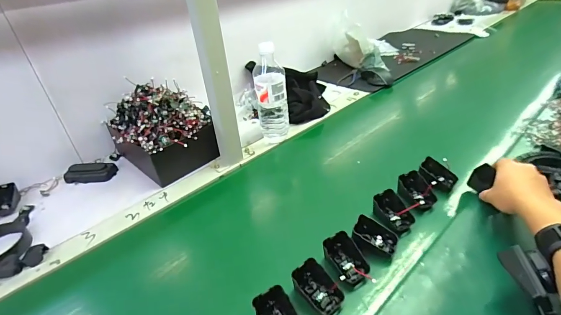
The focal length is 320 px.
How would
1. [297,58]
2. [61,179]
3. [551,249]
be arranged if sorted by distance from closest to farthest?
[551,249], [61,179], [297,58]

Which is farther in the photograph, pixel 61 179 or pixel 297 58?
pixel 297 58

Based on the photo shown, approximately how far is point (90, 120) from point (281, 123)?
43.6cm

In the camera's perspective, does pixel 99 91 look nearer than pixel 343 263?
No

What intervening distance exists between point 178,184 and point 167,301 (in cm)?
30.1

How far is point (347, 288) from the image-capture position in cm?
44.0

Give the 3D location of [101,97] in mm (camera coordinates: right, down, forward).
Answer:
(-409, -139, 724)

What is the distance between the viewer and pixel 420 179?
0.564 meters

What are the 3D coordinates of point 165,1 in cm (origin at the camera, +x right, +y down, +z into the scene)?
(-25.9, -35.4, 71.5)

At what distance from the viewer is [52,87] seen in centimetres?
65.2

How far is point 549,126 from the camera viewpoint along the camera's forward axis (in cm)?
71.3

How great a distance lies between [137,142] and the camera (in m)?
0.633

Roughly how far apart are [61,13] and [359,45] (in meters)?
0.843

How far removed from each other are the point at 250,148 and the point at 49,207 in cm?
42.8

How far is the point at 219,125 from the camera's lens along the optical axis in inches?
25.34

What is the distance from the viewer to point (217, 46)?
563mm

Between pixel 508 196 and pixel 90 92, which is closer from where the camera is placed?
pixel 508 196

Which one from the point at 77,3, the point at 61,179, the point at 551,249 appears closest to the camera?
the point at 551,249

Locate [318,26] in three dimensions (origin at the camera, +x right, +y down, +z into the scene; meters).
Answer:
(0.135, -0.463, 1.111)

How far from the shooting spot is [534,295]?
0.337 metres

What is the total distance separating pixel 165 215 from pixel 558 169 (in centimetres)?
73.6

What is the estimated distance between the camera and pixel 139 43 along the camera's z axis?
731 mm

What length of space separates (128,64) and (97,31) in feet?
0.293
